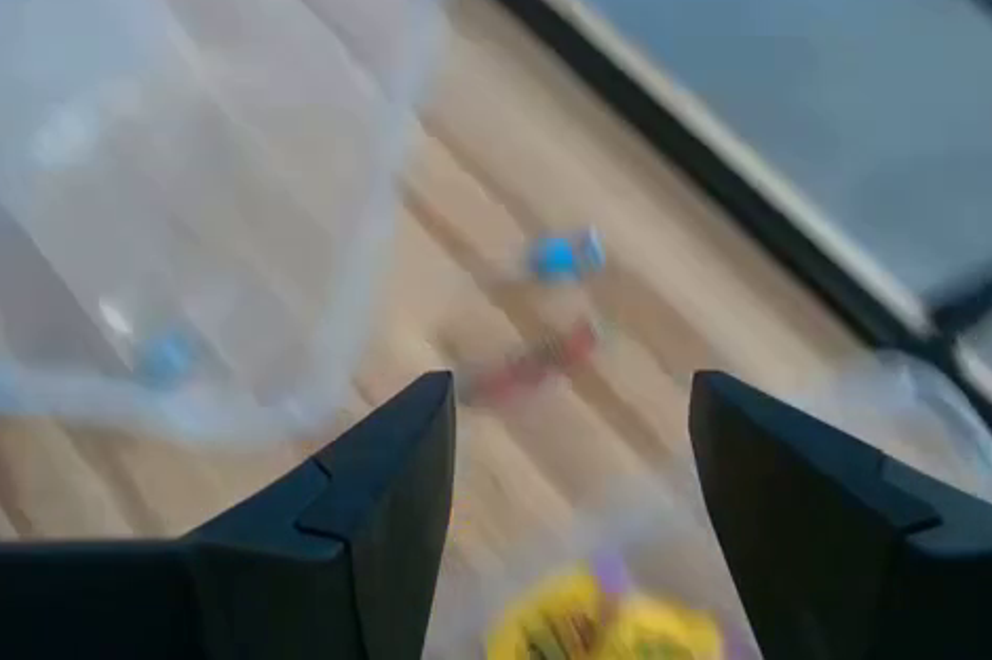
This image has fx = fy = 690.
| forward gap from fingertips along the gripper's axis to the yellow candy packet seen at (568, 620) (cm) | 15.8 |
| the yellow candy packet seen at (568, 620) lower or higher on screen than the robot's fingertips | lower |
